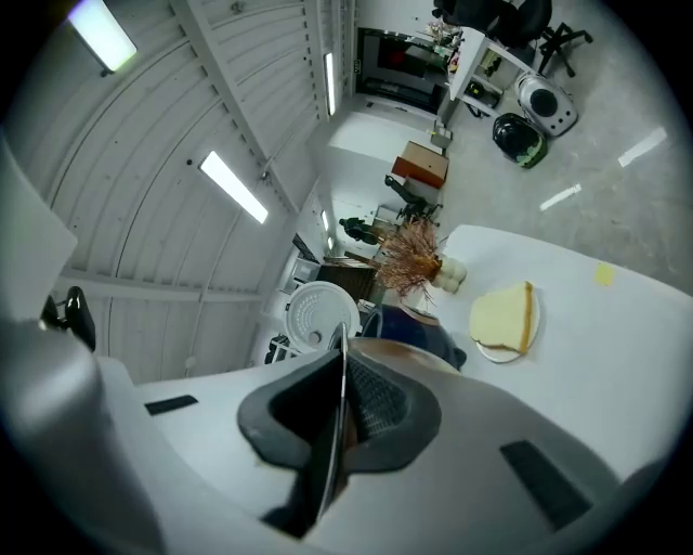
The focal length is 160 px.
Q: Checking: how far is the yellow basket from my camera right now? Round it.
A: I can't find the yellow basket in this picture.
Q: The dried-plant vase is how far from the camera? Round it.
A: 38 cm
